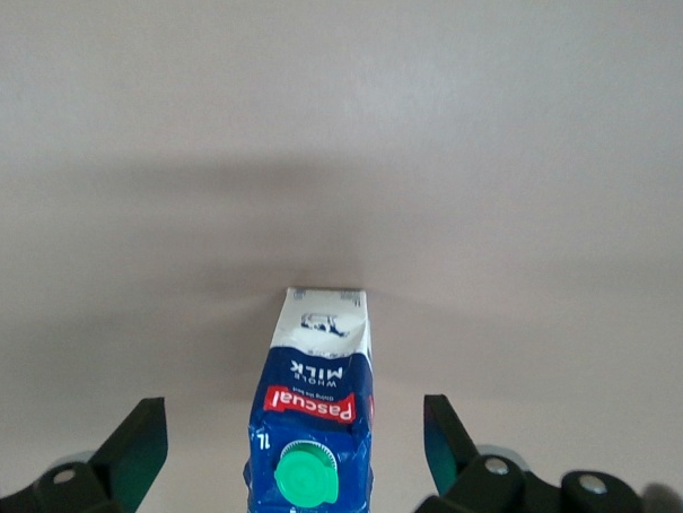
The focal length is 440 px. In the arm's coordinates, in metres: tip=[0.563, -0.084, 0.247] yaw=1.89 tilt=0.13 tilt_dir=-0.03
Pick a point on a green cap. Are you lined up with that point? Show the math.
Green cap: at (307, 481)
Where the gripper would land: (322, 243)
Gap right in the image ~ -0.001 m
Gap up in the image ~ -0.081 m
Image right, in the arm's axes = (cos(yaw), sin(yaw)) = (cos(1.89), sin(1.89)) = (-0.314, 0.949)
Image up, in the arm's axes = (-sin(yaw), cos(yaw)) = (-0.949, -0.314)
Move = gap right * image right + gap up * image up = -0.001 * (-0.314, 0.949) + (-0.081) * (-0.949, -0.314) = (0.077, 0.024) m
New position = tip + move = (0.563, -0.084) + (0.077, 0.024) = (0.640, -0.060) m
Distance to move = sqrt(0.077**2 + 0.024**2) = 0.081 m
Lined up (within 0.02 m)? 0.081 >= 0.02, so no
